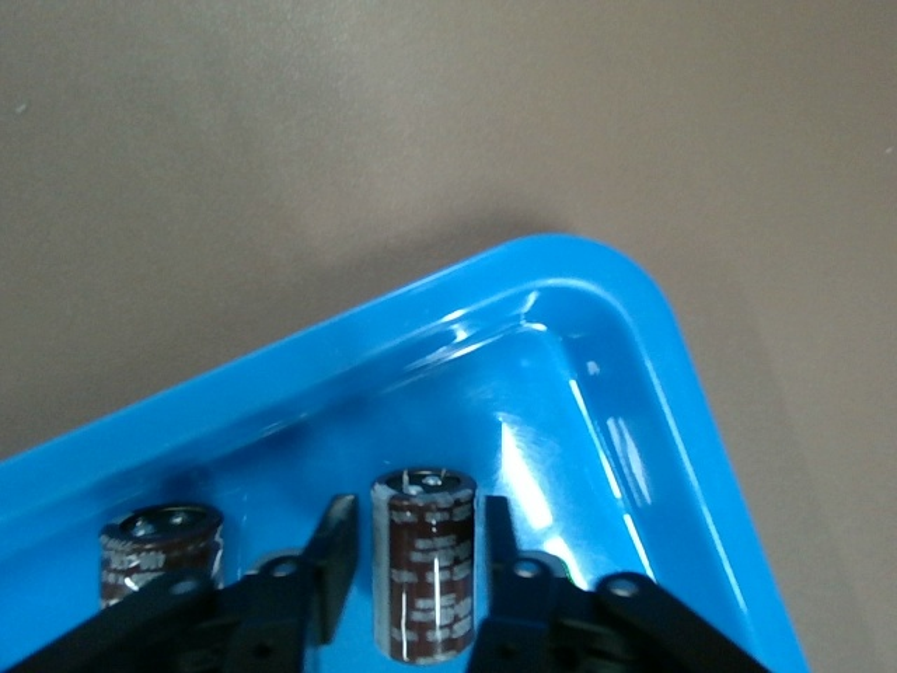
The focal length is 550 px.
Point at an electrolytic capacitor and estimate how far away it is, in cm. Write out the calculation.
Position in the image: (423, 583)
Edge pixels: (374, 566), (473, 566)
Apparent size = 473 − 374 = 99 px
Real size ≈ 2.5 cm
Depth = focal length × real size / apparent size = 550 × 2.5 / 99 = 13.9 cm
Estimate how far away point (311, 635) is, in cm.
10.1
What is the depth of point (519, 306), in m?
0.145
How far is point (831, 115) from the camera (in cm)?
18.0
